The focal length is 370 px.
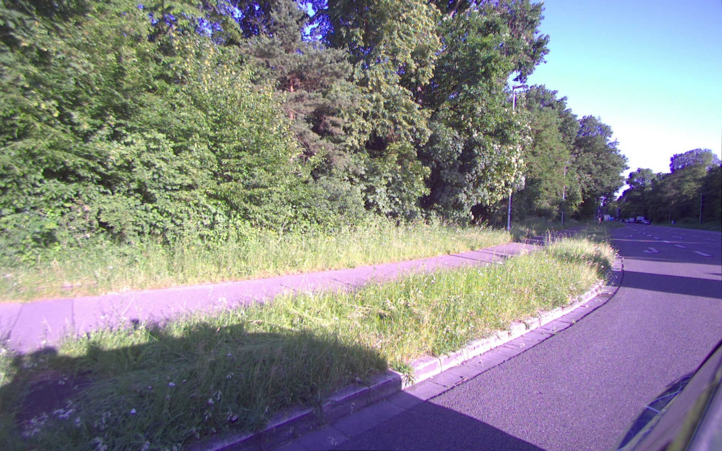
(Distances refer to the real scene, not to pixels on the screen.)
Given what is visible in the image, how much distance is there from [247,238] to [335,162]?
5882 millimetres

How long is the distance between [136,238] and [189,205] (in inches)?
47.2

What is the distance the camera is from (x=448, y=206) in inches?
684

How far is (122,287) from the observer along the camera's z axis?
605 cm

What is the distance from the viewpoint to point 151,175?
7401mm

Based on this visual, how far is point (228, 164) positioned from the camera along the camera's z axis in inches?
359

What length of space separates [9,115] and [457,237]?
1332 cm

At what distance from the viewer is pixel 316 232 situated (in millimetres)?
10723

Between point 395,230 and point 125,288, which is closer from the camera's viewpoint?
point 125,288

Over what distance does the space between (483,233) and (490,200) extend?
2219 millimetres

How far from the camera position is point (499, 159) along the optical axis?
17249 mm

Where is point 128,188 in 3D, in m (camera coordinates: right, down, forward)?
(-4.48, -0.63, 7.36)

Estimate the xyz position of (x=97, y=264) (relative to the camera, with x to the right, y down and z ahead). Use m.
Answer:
(-4.63, 0.75, 6.69)

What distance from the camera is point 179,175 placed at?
310 inches

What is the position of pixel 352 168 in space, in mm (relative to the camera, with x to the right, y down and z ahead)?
(-128, -1949, 14448)

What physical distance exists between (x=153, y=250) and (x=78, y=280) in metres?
1.40

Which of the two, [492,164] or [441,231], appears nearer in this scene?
[441,231]

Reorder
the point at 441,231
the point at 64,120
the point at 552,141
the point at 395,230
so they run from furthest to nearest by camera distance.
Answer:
the point at 552,141, the point at 441,231, the point at 395,230, the point at 64,120

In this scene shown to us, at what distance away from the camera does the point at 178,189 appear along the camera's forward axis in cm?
852

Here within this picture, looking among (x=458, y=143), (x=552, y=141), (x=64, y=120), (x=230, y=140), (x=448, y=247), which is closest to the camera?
(x=64, y=120)

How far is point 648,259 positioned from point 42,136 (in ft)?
59.4

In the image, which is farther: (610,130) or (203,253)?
(610,130)

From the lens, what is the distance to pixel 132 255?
714 centimetres
